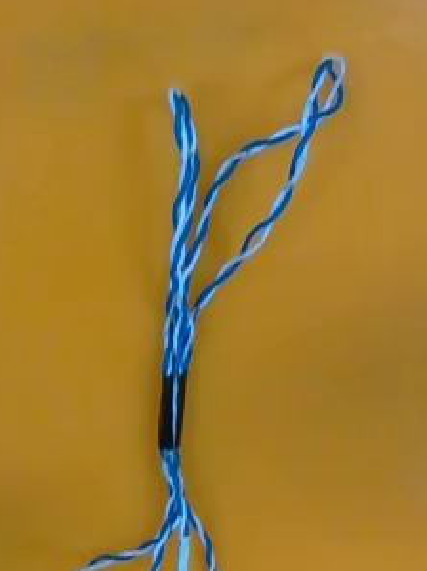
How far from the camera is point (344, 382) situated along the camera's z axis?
0.18 m

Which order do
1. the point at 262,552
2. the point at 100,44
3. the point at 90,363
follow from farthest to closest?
the point at 262,552
the point at 90,363
the point at 100,44

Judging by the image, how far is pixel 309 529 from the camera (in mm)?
198

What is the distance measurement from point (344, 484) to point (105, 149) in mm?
103

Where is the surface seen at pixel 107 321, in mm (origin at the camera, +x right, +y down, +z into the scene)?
(-25, 9, 175)

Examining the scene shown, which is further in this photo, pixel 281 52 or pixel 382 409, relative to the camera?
pixel 382 409

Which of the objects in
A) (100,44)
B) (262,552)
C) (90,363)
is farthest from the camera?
(262,552)

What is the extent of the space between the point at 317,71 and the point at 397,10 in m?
0.02

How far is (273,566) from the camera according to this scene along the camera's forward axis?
0.657ft

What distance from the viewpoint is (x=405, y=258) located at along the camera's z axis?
0.580 feet

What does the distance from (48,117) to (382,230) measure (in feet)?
0.26

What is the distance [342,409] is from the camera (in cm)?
18.7

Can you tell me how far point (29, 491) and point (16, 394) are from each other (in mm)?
27

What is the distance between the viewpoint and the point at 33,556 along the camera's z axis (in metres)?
0.19

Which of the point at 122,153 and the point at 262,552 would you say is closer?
the point at 122,153

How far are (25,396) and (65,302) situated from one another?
2.6cm

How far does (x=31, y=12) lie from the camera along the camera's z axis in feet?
0.50

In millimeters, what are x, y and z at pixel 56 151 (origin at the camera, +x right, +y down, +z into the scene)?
(-34, -29, 162)

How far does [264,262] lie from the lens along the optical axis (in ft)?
0.57

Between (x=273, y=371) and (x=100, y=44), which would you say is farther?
(x=273, y=371)

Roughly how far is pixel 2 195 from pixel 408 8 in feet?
0.31

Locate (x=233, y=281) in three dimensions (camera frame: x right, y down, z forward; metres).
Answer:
(0.004, -0.001, 0.175)

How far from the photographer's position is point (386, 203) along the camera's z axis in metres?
0.17
